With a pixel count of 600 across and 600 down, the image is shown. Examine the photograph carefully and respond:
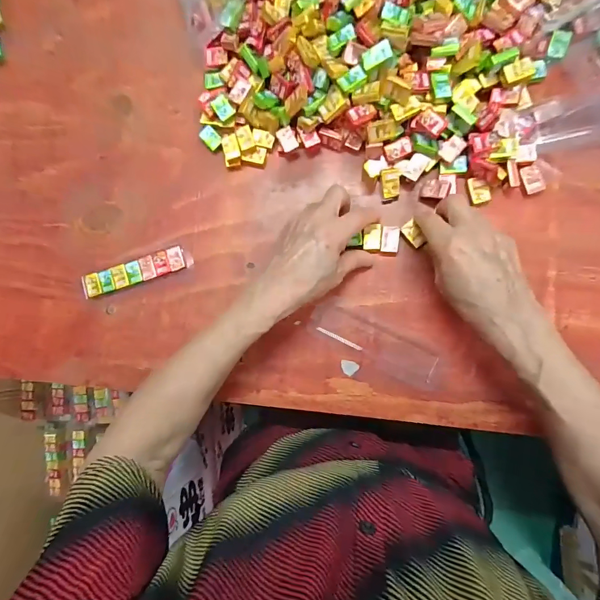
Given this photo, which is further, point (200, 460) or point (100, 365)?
point (200, 460)

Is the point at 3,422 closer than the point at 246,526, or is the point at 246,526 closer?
the point at 246,526

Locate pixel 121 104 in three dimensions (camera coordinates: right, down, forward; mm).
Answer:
(-207, -222, 444)

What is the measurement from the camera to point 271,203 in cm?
41.4

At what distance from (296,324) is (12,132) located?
16.54 inches

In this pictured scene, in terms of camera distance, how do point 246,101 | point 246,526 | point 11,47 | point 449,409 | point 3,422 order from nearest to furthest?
point 246,526, point 449,409, point 246,101, point 11,47, point 3,422

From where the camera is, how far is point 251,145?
410 mm

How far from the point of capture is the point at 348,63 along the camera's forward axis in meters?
0.378

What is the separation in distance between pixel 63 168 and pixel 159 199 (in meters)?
0.130

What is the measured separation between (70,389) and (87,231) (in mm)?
410

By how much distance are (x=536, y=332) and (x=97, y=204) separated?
0.462m

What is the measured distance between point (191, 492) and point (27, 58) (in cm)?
64.4

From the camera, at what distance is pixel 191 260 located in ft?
1.345

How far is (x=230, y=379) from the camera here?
0.392 metres

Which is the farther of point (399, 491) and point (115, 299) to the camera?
point (115, 299)

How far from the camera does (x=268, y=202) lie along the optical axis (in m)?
0.415

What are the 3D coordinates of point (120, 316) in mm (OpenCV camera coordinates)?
(-206, 21, 417)

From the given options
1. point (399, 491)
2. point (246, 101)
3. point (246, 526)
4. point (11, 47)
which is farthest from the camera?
point (11, 47)

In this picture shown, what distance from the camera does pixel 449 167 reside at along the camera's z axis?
39.0 cm

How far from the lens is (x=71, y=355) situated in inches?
16.58

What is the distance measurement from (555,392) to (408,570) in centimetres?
17.2

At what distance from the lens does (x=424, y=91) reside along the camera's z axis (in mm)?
375

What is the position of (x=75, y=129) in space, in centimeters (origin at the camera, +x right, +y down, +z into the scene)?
(-26.7, -19.8, 45.0)
